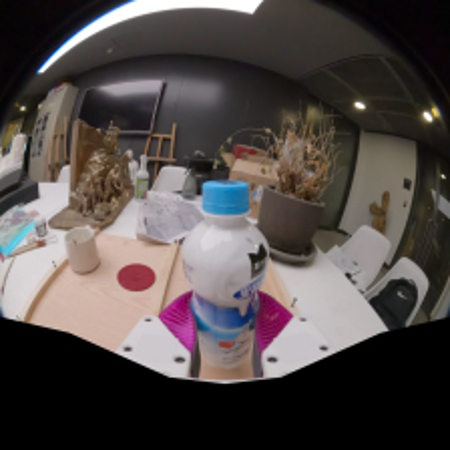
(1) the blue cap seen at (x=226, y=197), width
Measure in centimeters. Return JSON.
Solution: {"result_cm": 1.7}
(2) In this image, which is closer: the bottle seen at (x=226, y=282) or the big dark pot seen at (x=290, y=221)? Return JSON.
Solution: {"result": "bottle"}
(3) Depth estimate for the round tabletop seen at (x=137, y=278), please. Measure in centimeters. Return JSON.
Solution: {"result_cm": 33.1}
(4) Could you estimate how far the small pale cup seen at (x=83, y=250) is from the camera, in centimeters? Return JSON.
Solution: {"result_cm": 27.0}
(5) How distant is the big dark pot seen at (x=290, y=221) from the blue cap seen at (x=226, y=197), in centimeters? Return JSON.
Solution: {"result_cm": 45.0}
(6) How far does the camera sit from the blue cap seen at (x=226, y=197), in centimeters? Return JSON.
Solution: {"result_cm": 8.9}
